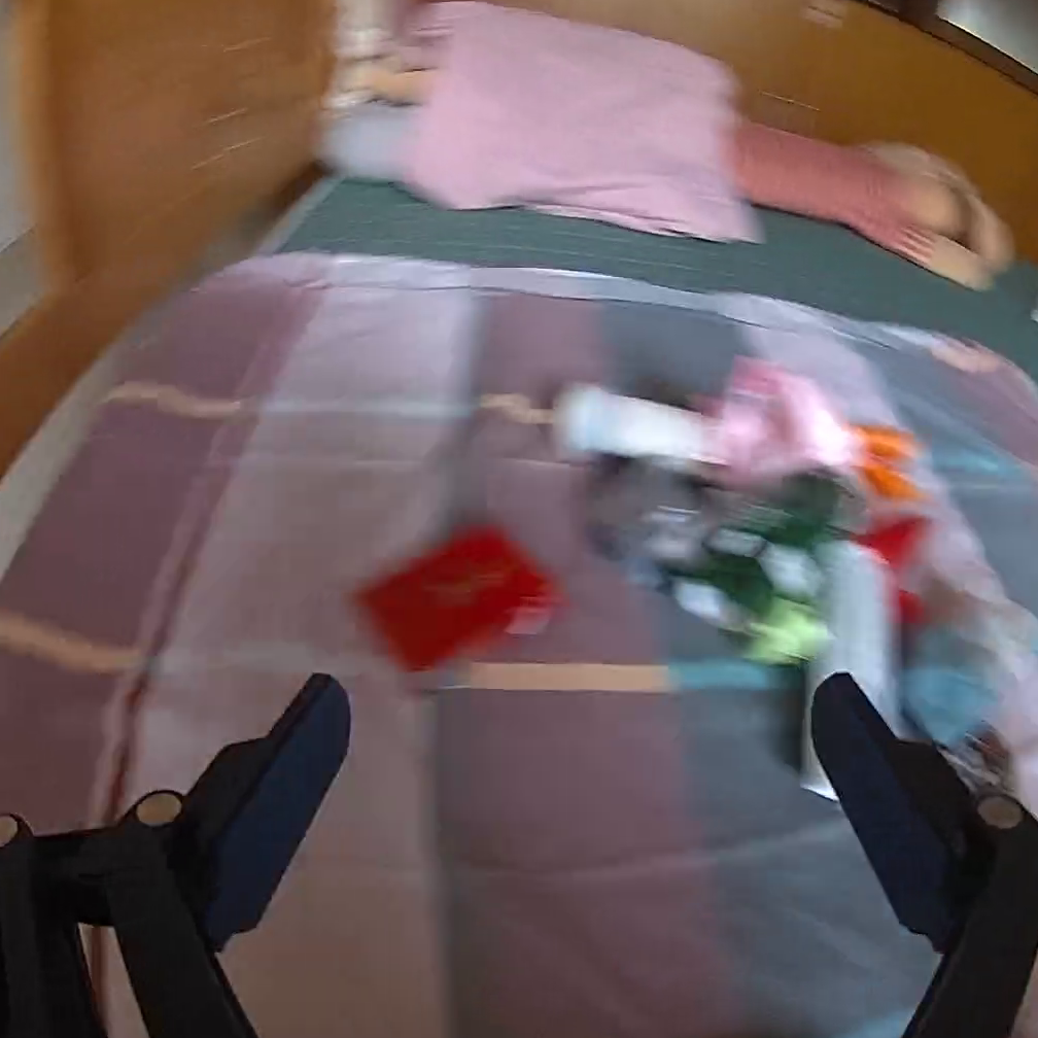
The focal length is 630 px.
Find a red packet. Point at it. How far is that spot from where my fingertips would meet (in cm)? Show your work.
Where the fingertips would meet: pixel (575, 674), depth ~ 13.1 cm
Red packet: pixel (454, 595), depth ~ 29.0 cm
Ahead = object depth - fingertip depth = 29.0 - 13.1 = 15.9 cm
Right of the fingertips ~ -5.7 cm
Down from the fingertips ~ 0.5 cm
Straight-line distance = sqrt(ahead**2 + right**2 + down**2) = sqrt(15.9**2 + (-5.7)**2 + 0.5**2) = 16.9 cm
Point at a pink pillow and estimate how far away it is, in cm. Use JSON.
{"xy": [581, 115], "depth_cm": 71.9}
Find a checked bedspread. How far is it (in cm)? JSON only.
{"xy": [499, 828], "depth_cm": 23.3}
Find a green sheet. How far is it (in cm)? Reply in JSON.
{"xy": [810, 261], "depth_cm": 78.4}
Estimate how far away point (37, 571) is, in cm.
25.0
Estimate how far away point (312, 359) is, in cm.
43.6
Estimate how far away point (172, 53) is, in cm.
34.2
